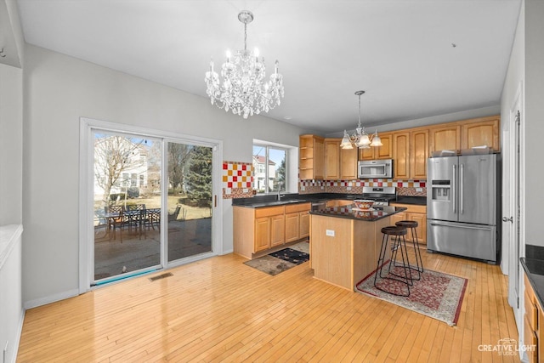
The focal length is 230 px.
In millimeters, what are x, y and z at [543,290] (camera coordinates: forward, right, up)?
(1188, 1388, -556)

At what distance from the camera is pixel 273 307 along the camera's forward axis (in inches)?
96.0

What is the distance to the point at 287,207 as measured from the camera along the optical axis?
457 cm

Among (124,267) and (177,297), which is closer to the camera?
(177,297)

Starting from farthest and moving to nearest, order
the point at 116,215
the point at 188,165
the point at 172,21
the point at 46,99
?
the point at 188,165
the point at 116,215
the point at 46,99
the point at 172,21

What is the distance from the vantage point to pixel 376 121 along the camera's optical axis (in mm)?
5461

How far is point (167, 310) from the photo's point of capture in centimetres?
239

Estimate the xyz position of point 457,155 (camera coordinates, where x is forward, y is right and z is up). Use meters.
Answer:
(4.09, 3.27, 0.46)

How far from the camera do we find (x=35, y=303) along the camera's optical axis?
241 cm

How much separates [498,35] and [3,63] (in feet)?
14.9

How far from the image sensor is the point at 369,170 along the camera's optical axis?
546cm

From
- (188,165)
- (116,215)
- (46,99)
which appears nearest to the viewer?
(46,99)

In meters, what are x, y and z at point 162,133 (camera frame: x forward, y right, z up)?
(3.35, -1.57, 0.69)

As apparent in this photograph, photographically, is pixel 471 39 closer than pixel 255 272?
Yes

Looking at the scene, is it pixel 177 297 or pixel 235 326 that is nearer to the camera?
pixel 235 326

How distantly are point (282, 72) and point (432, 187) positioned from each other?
11.1ft

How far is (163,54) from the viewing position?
2.56 m

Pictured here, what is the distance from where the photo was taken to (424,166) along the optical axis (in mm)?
4734

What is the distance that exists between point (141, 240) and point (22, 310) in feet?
4.24

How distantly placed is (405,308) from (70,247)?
3708 millimetres

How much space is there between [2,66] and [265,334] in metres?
3.34

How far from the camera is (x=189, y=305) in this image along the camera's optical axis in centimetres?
248

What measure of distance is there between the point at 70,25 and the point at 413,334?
161 inches
